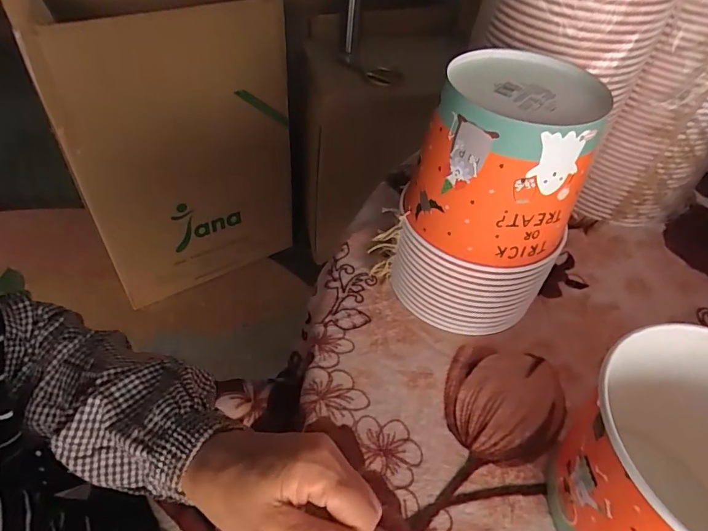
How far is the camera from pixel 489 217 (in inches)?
14.60

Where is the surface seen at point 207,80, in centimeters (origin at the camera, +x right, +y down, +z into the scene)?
(-33.7, -42.4, 104.4)

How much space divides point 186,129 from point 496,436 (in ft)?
3.28

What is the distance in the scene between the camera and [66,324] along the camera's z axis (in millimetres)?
354

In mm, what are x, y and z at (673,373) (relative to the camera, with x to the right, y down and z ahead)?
(235, 79, 334)

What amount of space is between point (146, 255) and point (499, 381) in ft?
3.61

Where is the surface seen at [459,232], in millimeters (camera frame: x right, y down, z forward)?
(91, -29, 390)

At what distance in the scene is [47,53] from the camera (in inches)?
31.63

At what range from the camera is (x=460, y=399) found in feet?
1.36

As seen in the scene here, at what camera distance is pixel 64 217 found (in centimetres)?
151.9

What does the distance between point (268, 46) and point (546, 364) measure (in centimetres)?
91.5

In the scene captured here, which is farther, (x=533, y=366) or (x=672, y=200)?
(x=672, y=200)

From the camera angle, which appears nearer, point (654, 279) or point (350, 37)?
point (654, 279)

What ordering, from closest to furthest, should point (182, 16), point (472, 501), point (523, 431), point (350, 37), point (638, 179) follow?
point (472, 501)
point (523, 431)
point (638, 179)
point (182, 16)
point (350, 37)

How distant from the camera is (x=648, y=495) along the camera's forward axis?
242 mm

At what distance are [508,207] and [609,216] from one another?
1.113 ft

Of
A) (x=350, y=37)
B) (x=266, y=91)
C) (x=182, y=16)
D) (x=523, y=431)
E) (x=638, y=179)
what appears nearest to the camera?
(x=523, y=431)

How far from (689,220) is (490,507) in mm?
577

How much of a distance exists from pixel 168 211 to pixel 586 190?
100.8cm

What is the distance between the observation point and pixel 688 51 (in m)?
0.46

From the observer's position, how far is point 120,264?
4.047 feet

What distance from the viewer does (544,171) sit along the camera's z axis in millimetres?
341
